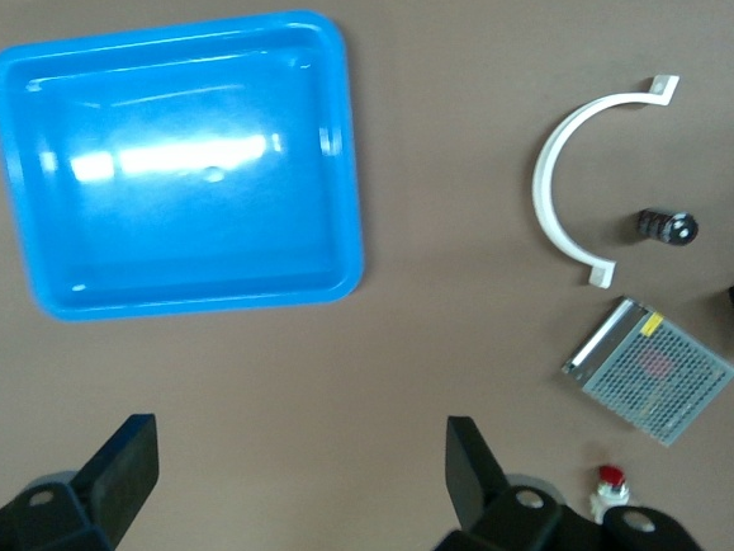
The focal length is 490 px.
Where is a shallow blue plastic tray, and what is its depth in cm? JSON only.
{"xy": [178, 159], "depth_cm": 48.3}
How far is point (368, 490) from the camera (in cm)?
55.0
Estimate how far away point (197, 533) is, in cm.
57.2
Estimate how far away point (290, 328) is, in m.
0.52
